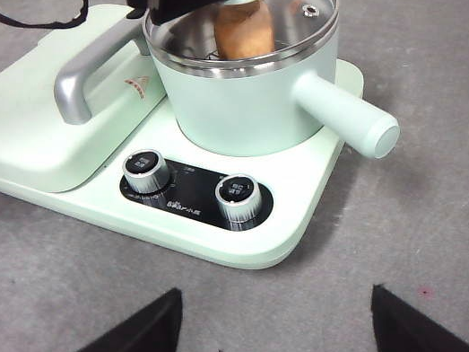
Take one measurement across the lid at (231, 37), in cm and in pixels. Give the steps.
Actual size: about 14.3 cm
Edges: (155, 55), (336, 14)
Size in pixels = sqrt((336 - 155)^2 + (55 - 14)^2) = 186 px
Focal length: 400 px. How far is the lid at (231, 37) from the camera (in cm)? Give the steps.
Distance = focal length * actual size / size in pixels = 400 * 14.3 / 186 = 30.8 cm
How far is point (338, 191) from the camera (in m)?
0.390
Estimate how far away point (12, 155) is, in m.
0.332
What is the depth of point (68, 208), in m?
0.348
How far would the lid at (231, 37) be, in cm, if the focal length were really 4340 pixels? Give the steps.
Distance = focal length * actual size / size in pixels = 4340 * 14.3 / 186 = 333.7 cm
